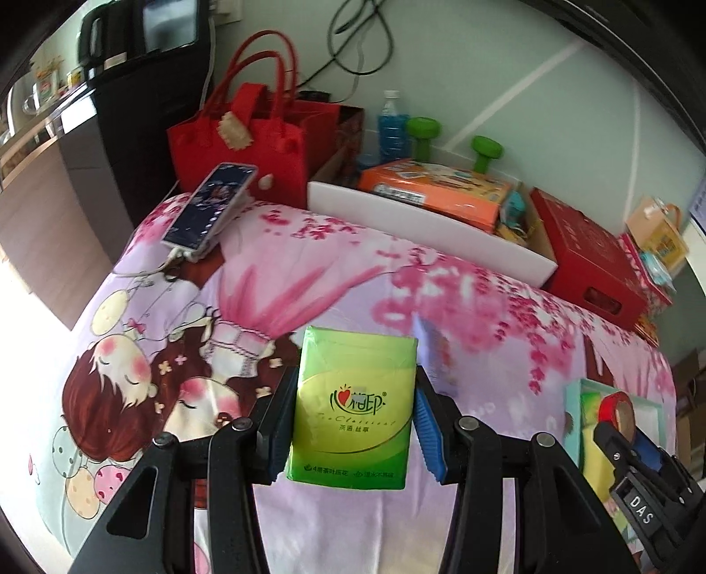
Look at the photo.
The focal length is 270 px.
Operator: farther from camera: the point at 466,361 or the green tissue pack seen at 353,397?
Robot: The point at 466,361 is further away.
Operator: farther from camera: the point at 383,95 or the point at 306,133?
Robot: The point at 383,95 is further away.
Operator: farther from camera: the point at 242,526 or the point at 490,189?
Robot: The point at 490,189 is further away.
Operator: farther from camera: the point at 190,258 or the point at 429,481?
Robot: The point at 190,258 is further away.
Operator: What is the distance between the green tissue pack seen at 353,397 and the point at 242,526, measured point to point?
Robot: 6.2 centimeters or so.
